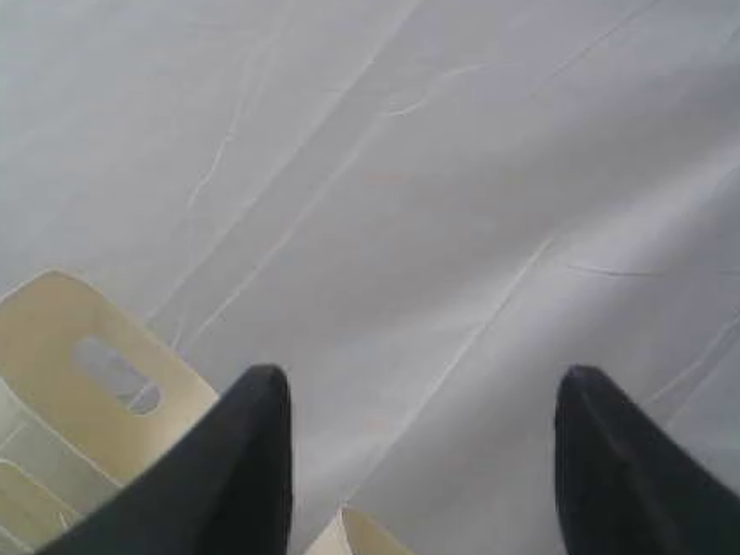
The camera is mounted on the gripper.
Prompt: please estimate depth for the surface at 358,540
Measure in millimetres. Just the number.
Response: 720

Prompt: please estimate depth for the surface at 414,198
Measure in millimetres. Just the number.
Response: 790

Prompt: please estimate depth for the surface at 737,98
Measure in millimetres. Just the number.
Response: 832

